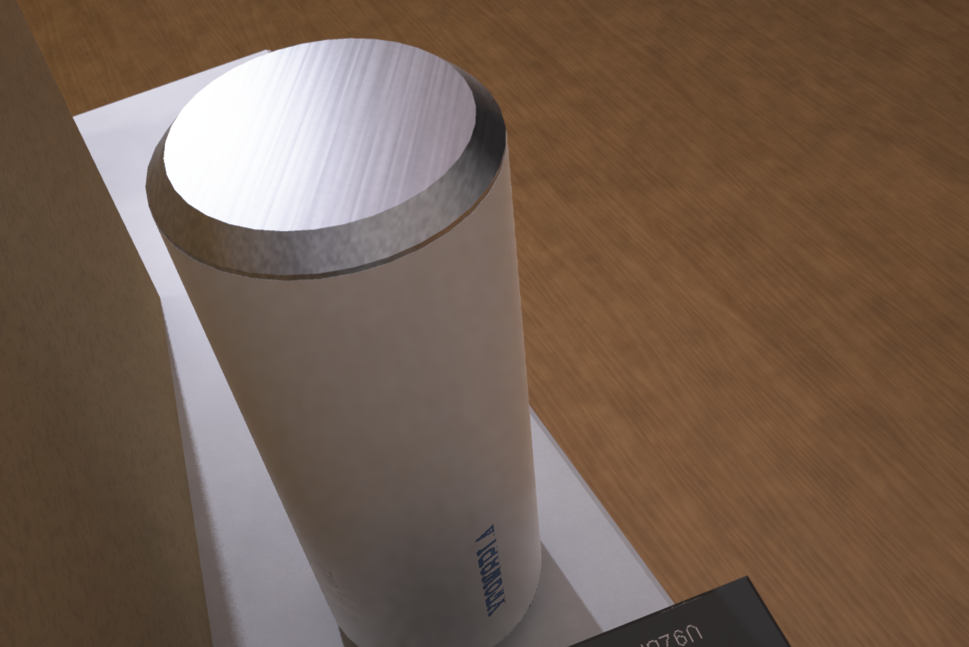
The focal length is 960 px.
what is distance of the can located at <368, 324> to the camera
approximately 132 mm
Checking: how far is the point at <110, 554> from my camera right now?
approximately 170 mm
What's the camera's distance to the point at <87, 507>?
approximately 165 mm
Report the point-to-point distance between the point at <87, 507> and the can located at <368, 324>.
approximately 69 mm
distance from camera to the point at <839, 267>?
approximately 1421 mm
